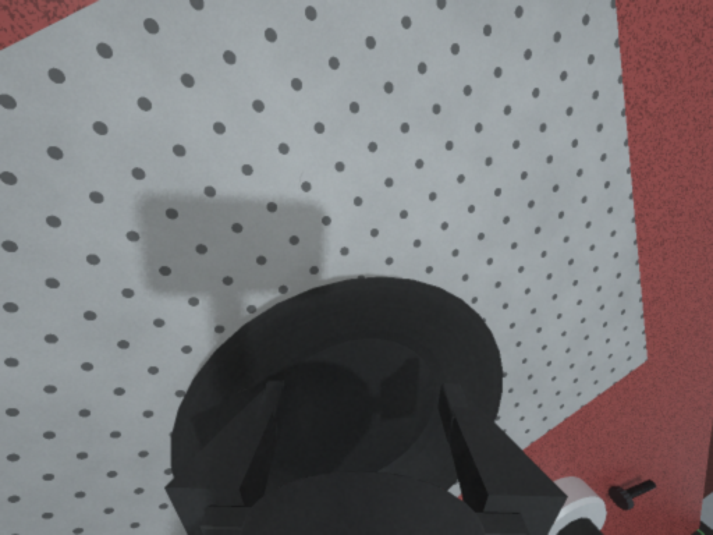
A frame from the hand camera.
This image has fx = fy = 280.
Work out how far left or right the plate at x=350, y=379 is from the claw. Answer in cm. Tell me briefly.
From here, 0.7 centimetres to the left.
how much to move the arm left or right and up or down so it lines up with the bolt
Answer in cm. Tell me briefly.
That's 27.1 centimetres to the right and 21.6 centimetres down.
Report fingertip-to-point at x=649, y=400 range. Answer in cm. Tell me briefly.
The fingertips are 31.1 centimetres from the point at x=649, y=400.
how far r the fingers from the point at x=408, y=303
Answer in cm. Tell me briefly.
5.0 centimetres away.
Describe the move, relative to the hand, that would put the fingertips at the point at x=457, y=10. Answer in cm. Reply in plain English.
3.9 centimetres to the right, 16.3 centimetres up and 5.7 centimetres forward in the gripper frame.
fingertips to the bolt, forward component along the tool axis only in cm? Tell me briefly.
7.1 centimetres from the fingertips.
